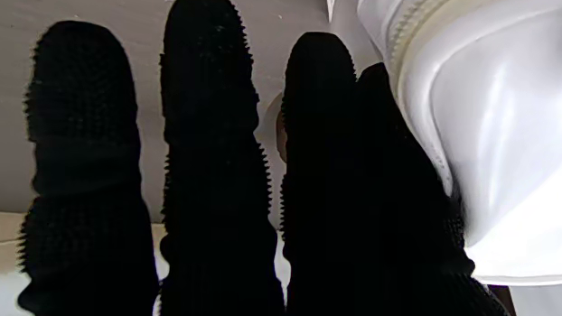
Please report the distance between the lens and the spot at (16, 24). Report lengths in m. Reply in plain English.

Looks like 0.201 meters.

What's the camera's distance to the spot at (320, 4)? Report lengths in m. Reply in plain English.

0.205 meters.

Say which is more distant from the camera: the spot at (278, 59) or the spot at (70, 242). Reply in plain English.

The spot at (278, 59) is further away.

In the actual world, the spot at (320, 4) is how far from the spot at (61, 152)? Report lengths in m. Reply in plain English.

I'd say 0.144 meters.

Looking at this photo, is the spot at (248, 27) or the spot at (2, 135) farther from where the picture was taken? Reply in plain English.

The spot at (2, 135) is the more distant one.

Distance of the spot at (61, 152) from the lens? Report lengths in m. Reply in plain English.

Depth: 0.089 meters.

